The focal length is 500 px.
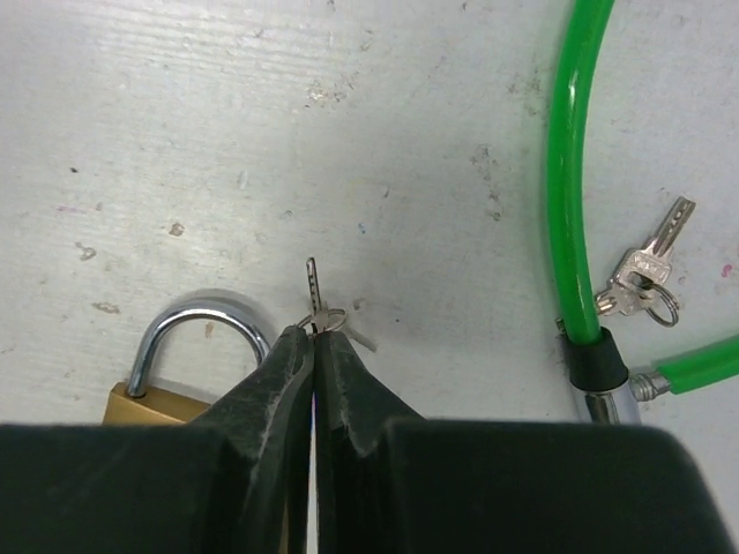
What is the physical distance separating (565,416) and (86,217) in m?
0.217

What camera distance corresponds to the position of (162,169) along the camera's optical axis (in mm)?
180

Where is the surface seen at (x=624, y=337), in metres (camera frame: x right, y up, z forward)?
(0.106, -0.025, 0.220)

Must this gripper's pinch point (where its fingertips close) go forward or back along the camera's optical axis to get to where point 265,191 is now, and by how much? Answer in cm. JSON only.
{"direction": "forward", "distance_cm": 3.8}

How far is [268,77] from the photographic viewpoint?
0.175m

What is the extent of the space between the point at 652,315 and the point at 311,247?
0.465 feet

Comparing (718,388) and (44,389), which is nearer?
(44,389)

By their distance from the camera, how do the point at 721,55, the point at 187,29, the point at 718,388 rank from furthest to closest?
the point at 718,388
the point at 721,55
the point at 187,29

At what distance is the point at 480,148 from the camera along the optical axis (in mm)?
190

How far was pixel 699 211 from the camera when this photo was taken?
0.676 ft

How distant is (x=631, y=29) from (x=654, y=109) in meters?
0.030

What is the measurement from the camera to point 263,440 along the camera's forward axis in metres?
0.067

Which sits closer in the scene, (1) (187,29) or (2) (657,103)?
(1) (187,29)

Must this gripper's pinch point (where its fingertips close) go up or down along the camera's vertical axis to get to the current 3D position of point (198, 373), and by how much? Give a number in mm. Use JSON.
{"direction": "down", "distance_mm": 23}

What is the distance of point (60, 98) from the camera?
169 mm

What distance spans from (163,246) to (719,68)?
0.215 metres

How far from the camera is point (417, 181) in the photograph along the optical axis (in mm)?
191

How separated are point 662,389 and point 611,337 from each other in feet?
0.111

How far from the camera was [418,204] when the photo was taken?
0.194 metres

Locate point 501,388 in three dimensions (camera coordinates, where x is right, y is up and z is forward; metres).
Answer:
(0.056, -0.048, 0.222)

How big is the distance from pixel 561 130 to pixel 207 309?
14.7 cm

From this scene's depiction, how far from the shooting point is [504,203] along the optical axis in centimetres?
19.7

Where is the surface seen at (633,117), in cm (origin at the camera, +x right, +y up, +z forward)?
(9.6, 5.9, 19.2)

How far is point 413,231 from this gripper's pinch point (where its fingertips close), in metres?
0.069

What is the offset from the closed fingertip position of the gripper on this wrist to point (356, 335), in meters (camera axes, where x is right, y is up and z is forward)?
(0.011, -0.006, 0.060)

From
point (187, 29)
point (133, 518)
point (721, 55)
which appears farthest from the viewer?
point (721, 55)

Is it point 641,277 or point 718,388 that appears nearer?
point 641,277
